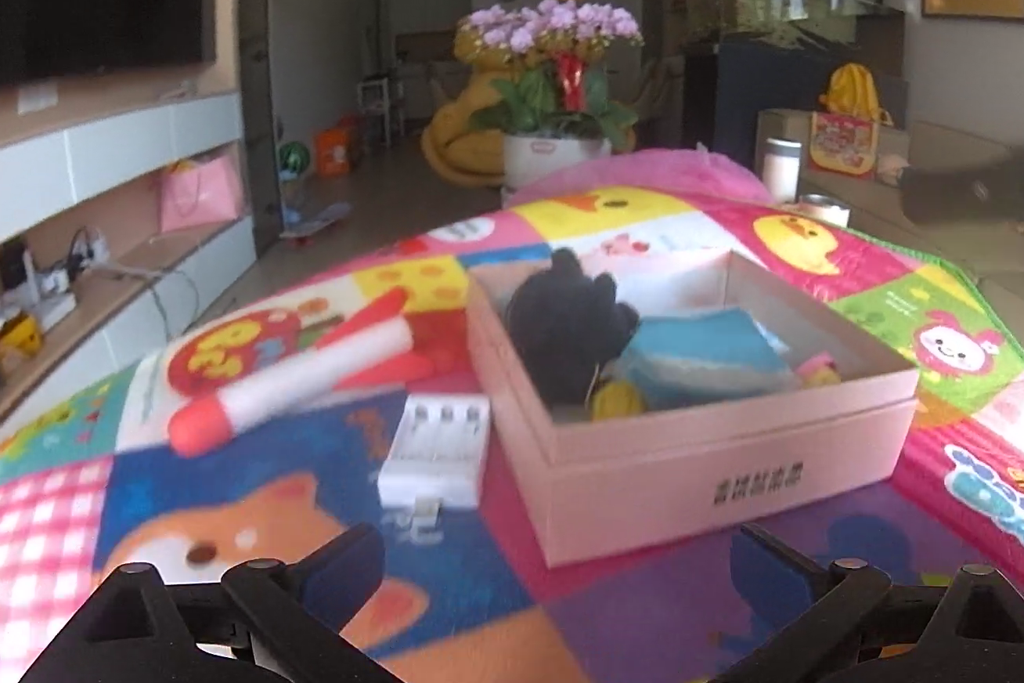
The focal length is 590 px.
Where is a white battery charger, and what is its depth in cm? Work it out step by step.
Pixel: (440, 449)
Opposite edges: (391, 451), (485, 453)
Apparent size = √((485 - 391)² + (453 - 451)²) = 94 px
Actual size ≈ 4.8 cm
Depth = focal length · actual size / apparent size = 590 · 4.8 / 94 = 30.1 cm
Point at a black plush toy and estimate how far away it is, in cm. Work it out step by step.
Pixel: (569, 328)
Opposite edges: (512, 293), (610, 363)
Apparent size = √((610 - 512)² + (363 - 293)²) = 120 px
Actual size ≈ 6.9 cm
Depth = focal length · actual size / apparent size = 590 · 6.9 / 120 = 33.9 cm
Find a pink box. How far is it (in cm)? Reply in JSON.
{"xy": [710, 453], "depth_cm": 22.9}
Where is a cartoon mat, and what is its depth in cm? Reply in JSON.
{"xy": [655, 616], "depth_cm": 21.6}
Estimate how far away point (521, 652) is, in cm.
20.1
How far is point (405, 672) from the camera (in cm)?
19.1
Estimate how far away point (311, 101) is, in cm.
362.1
